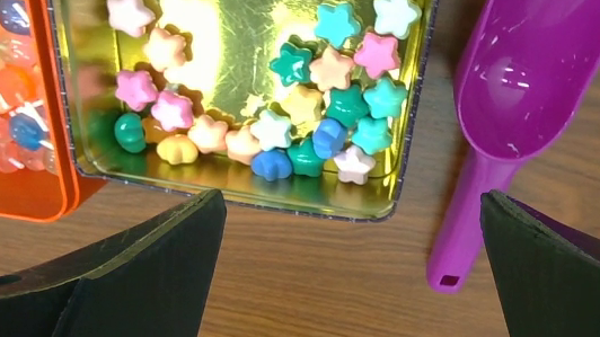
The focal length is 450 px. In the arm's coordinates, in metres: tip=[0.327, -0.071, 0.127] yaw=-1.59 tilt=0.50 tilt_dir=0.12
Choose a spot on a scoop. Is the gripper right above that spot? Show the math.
Scoop: at (554, 11)
Where the gripper would land: (366, 110)
Error right in the image ≈ 0.086 m
Error up in the image ≈ 0.054 m
Image right, in the arm's axes = (cos(yaw), sin(yaw)) = (cos(-1.59), sin(-1.59)) = (-0.019, -1.000)
Image up, in the arm's axes = (-sin(yaw), cos(yaw)) = (1.000, -0.019)
Move = error right · image right + error up · image up = 0.086 · (-0.019, -1.000) + 0.054 · (1.000, -0.019) = (0.052, -0.087) m
Goal = tip + move = (0.327, -0.071) + (0.052, -0.087) = (0.379, -0.158) m
Distance to move = √(0.052² + (-0.087)²) = 0.101 m
Lined up (within 0.02 m)? 0.101 ≥ 0.02, so no
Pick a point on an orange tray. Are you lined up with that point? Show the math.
Orange tray: at (31, 195)
Where the gripper would land: (366, 110)
Error right in the image ≈ -0.197 m
Error up in the image ≈ -0.052 m
Image right, in the arm's axes = (cos(yaw), sin(yaw)) = (cos(-1.59), sin(-1.59)) = (-0.019, -1.000)
Image up, in the arm's axes = (-sin(yaw), cos(yaw)) = (1.000, -0.019)
Move = error right · image right + error up · image up = -0.197 · (-0.019, -1.000) + (-0.052) · (1.000, -0.019) = (-0.048, 0.198) m
Goal = tip + move = (0.327, -0.071) + (-0.048, 0.198) = (0.279, 0.127) m
Distance to move = √((-0.048)² + 0.198²) = 0.204 m
Lined up (within 0.02 m)? 0.204 ≥ 0.02, so no
